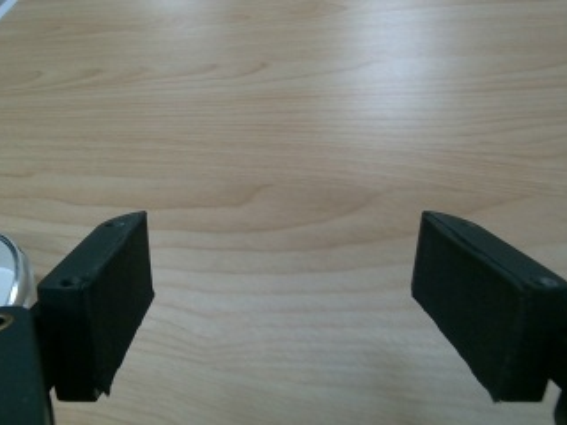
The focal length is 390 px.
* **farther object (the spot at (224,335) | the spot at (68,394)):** The spot at (224,335)
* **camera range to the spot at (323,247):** 16.2 cm
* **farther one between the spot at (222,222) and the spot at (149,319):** The spot at (222,222)
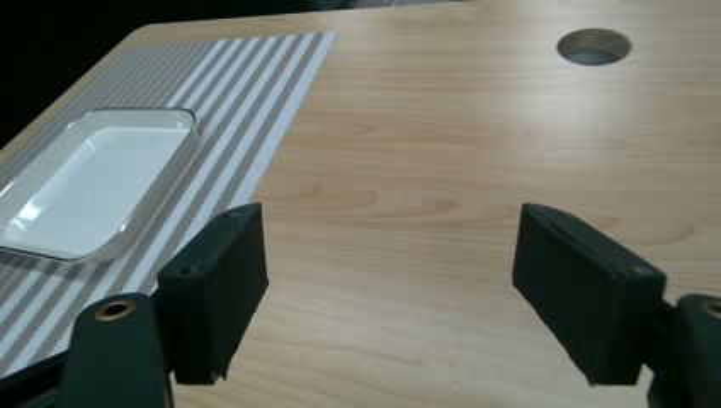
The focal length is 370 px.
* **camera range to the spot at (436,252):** 20.8 cm
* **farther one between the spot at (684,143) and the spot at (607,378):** The spot at (684,143)
